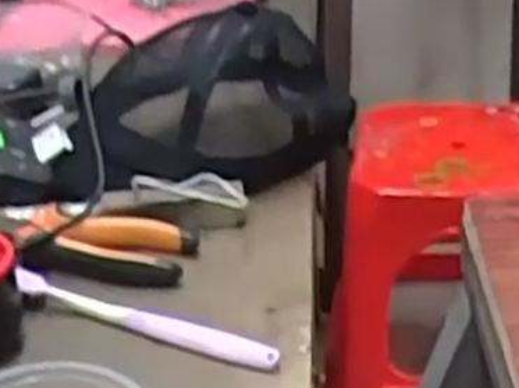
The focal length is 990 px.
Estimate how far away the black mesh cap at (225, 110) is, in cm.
73.6
